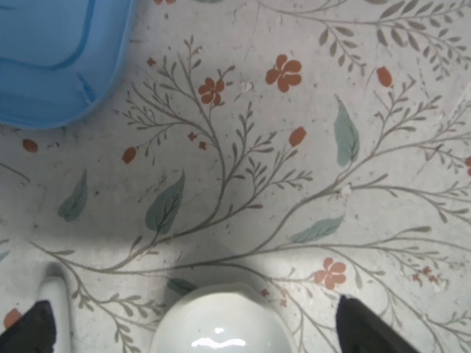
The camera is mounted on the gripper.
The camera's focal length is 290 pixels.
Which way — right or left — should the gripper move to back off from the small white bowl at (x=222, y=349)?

left

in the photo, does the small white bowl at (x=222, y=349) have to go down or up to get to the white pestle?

up

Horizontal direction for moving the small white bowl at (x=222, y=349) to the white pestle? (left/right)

left

